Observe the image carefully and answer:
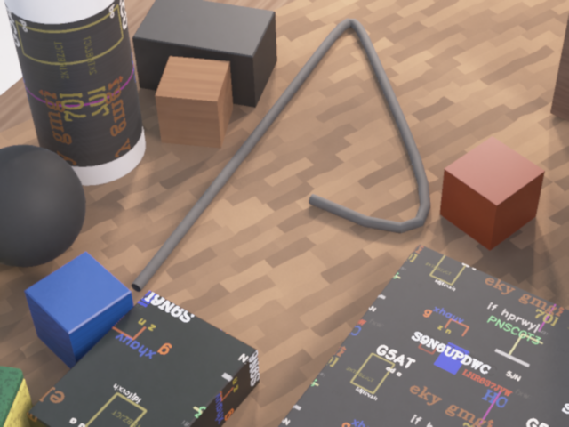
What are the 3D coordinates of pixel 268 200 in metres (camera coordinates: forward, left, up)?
(0.668, 0.009, 0.008)

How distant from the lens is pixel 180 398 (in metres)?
0.538

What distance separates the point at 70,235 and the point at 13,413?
4.50 inches

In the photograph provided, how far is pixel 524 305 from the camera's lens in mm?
582

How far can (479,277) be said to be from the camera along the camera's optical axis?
595mm

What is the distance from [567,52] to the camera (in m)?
0.674

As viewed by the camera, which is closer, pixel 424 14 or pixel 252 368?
pixel 252 368

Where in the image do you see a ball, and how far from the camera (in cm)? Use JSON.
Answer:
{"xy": [37, 205], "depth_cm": 59.3}

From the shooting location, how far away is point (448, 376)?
21.75 inches

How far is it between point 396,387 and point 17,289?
0.218 meters

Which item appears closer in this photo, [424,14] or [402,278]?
[402,278]

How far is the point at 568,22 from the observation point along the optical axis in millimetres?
661

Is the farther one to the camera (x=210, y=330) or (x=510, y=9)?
(x=510, y=9)

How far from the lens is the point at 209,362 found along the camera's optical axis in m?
0.552

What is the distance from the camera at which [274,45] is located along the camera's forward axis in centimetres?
74.1

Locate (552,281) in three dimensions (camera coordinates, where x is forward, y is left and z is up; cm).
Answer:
(62.0, -14.5, -3.7)

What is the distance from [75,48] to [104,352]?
0.165m

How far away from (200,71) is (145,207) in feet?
0.301
